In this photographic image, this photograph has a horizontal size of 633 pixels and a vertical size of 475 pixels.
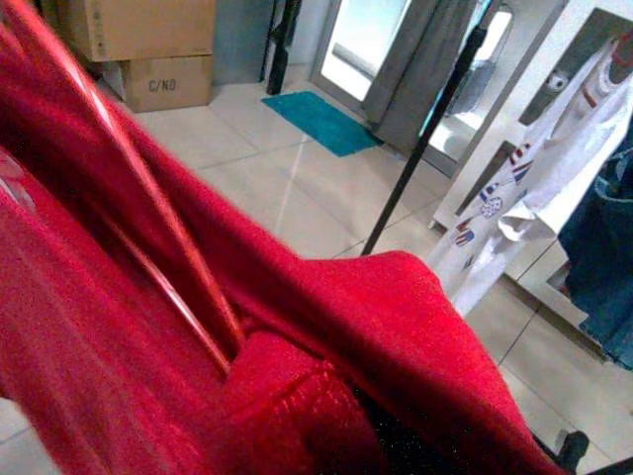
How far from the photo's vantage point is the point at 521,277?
4.168ft

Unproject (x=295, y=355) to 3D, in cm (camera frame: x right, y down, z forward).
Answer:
(-0.4, 2.1, 6.9)

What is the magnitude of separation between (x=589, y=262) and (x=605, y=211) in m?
0.115

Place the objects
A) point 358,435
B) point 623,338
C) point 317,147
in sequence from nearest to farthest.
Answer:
point 358,435
point 623,338
point 317,147

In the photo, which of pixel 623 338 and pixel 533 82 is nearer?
pixel 623 338

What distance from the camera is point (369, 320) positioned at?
6.4 cm

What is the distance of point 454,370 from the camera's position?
0.225 feet

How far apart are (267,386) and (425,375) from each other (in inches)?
1.03

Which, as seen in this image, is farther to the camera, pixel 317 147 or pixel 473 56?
pixel 317 147

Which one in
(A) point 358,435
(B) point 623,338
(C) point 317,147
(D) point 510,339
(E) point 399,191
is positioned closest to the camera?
(A) point 358,435

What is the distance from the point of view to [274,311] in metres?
0.071

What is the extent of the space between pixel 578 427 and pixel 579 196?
2.514ft

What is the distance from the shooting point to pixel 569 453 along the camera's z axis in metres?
0.927

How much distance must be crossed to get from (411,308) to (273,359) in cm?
2.7

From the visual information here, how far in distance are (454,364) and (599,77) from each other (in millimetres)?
727

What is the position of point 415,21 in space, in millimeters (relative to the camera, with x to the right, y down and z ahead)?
(354, -758, 1413)

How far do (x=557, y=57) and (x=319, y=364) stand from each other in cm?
124.3

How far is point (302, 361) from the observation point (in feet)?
0.223

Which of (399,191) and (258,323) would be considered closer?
(258,323)

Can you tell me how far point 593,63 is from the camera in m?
0.629

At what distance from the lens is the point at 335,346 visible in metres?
0.069

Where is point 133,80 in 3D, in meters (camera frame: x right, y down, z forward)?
(-0.648, -0.542, 1.403)

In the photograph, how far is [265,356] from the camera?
0.069 meters
